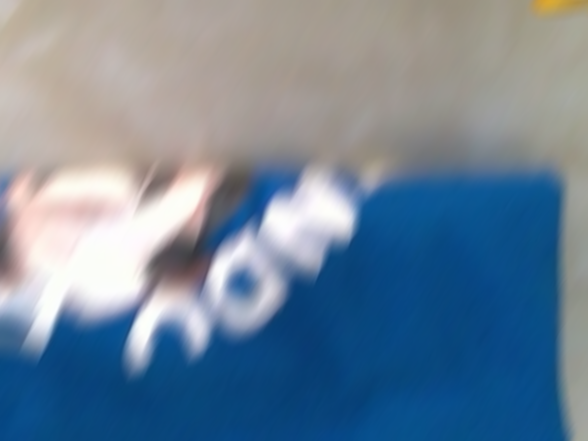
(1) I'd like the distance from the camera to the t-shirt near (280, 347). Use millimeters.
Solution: 199
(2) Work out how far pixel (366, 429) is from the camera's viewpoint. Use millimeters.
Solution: 213
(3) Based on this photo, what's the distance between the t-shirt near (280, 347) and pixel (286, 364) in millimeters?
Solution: 8
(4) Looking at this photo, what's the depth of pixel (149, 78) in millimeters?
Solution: 189
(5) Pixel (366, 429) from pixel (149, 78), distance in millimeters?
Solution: 153
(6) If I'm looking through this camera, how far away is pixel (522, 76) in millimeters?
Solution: 192
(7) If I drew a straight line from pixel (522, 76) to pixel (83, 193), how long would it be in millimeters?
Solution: 165
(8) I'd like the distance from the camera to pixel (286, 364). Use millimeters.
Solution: 202
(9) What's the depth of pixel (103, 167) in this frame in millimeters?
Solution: 207
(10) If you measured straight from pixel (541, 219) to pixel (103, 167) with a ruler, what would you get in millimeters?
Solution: 158
